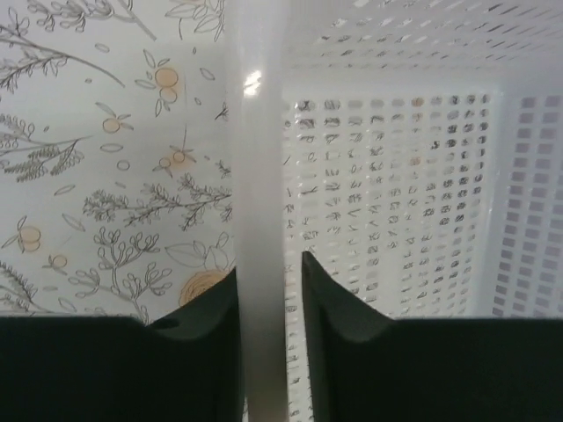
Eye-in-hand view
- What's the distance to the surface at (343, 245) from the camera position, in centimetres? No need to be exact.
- The camera is 26 centimetres from the surface at (343, 245).
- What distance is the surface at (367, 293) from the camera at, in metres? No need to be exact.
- I'd estimate 0.27 metres.
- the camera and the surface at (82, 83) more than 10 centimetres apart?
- yes
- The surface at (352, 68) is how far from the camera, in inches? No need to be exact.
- Looks like 9 inches.
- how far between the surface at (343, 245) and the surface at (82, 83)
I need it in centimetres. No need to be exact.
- 20 centimetres
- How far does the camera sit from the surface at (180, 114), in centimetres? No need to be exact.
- About 21 centimetres from the camera.
